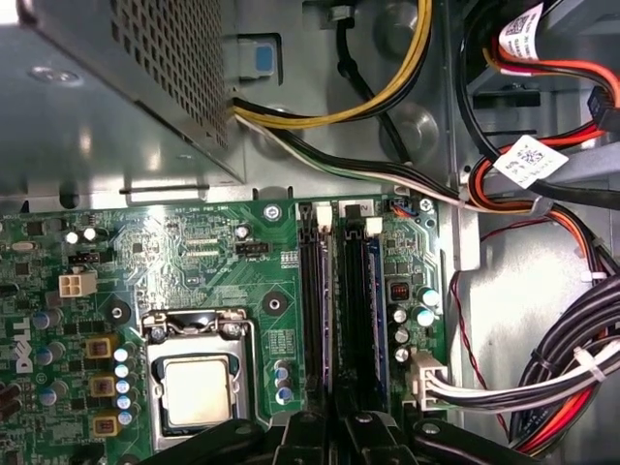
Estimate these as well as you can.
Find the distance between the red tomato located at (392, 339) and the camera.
I don't see the red tomato anywhere in the frame.
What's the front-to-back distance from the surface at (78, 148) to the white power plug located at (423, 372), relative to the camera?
It's 65 millimeters deeper.
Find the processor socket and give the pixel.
(196, 388)
